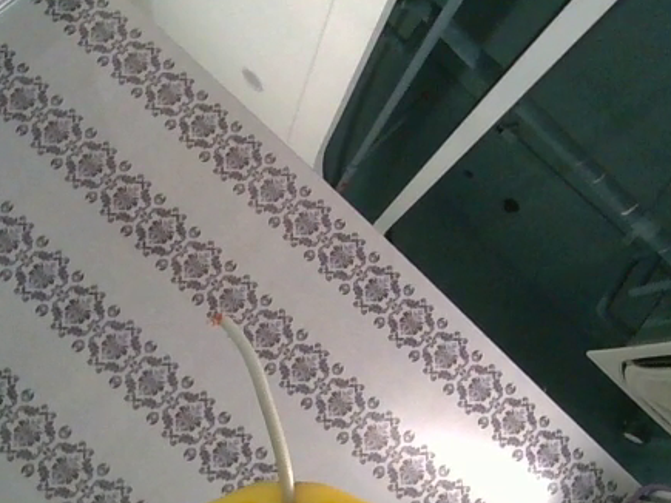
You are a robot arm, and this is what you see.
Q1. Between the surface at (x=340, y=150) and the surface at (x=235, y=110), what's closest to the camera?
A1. surface at (x=235, y=110)

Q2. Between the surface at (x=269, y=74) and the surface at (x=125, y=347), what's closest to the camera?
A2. surface at (x=125, y=347)

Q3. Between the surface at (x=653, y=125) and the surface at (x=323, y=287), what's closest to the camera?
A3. surface at (x=323, y=287)

